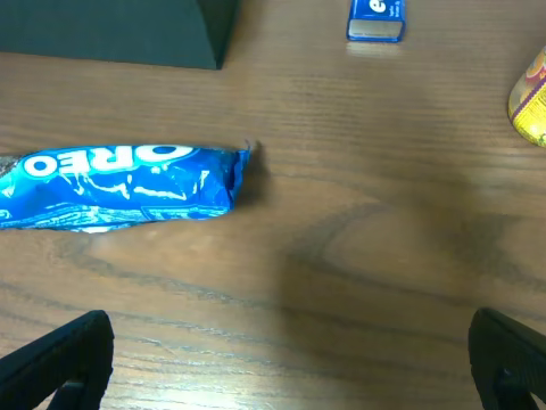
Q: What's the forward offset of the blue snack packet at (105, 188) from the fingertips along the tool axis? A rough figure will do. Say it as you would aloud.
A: Ten centimetres
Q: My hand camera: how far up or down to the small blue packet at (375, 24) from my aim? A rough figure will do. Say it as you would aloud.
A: Up by eight centimetres
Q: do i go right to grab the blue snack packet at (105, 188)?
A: No
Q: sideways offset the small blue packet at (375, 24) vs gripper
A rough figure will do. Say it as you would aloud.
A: Right by six centimetres
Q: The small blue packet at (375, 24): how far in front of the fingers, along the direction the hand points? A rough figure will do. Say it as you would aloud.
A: Twenty-one centimetres
